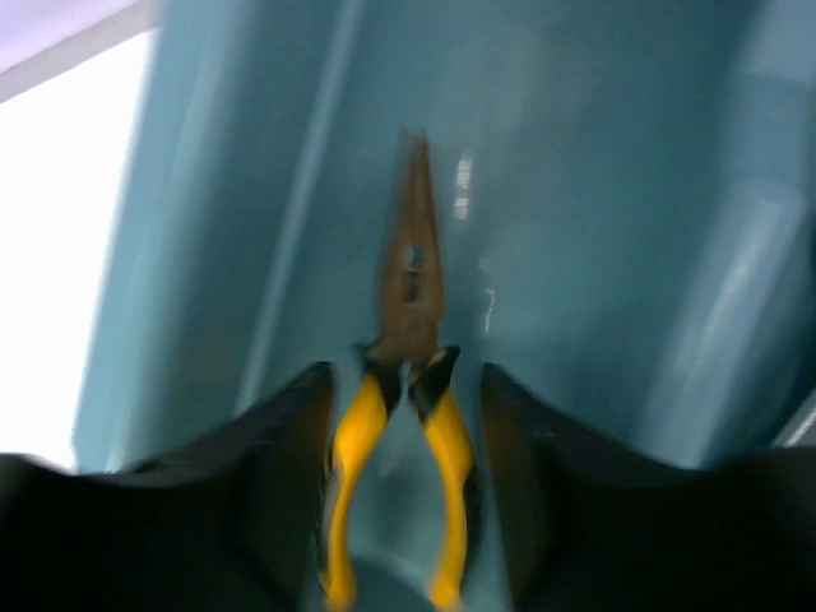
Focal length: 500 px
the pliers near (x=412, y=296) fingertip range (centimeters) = 2.6
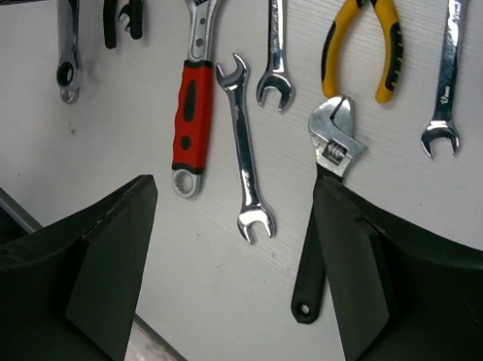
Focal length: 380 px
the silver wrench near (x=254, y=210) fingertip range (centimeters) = 19.9
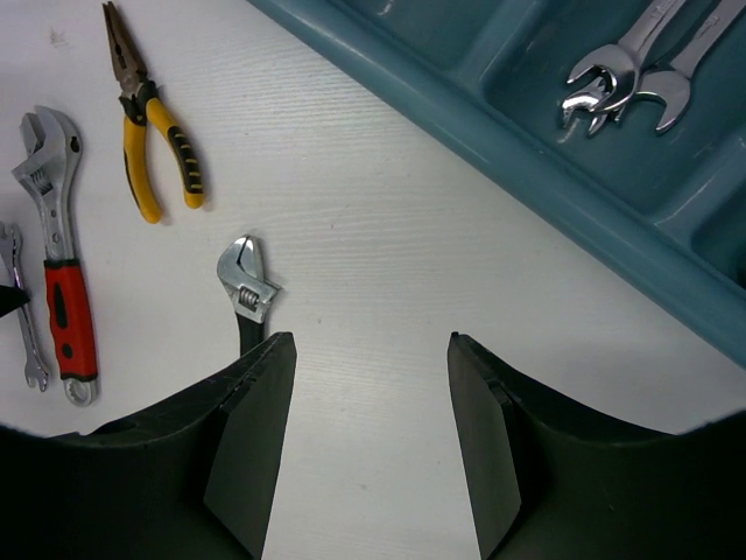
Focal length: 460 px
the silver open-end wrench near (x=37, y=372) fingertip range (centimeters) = 41.7
